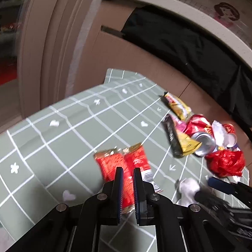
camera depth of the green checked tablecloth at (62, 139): 167mm
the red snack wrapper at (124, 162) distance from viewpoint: 168mm
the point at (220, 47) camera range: 282mm
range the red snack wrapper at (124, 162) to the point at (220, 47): 445mm
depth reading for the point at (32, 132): 151mm
